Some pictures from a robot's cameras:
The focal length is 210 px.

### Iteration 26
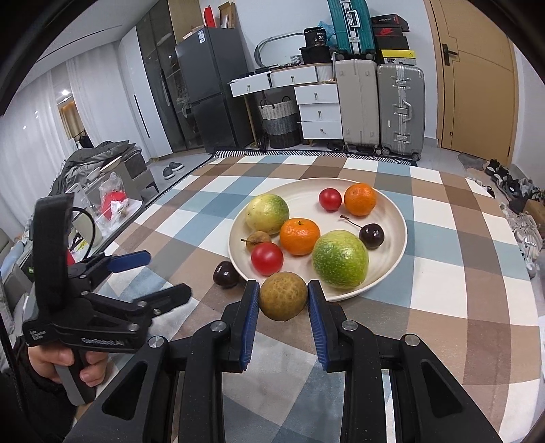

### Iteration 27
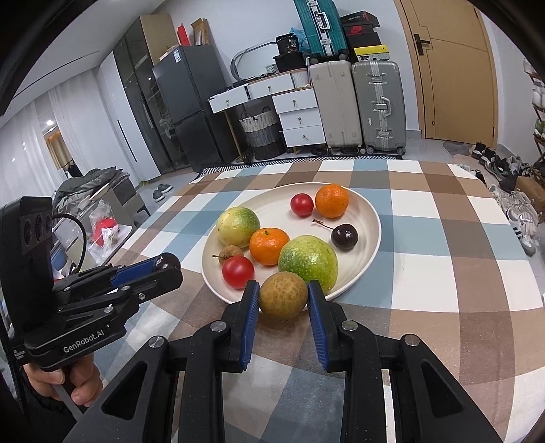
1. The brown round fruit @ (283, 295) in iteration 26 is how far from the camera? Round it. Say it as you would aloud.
eleven centimetres
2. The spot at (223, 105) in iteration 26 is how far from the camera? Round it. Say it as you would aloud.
two hundred eleven centimetres
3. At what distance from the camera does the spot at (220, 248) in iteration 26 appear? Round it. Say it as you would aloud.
twenty-nine centimetres
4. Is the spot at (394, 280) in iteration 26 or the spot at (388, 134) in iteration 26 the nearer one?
the spot at (394, 280) in iteration 26
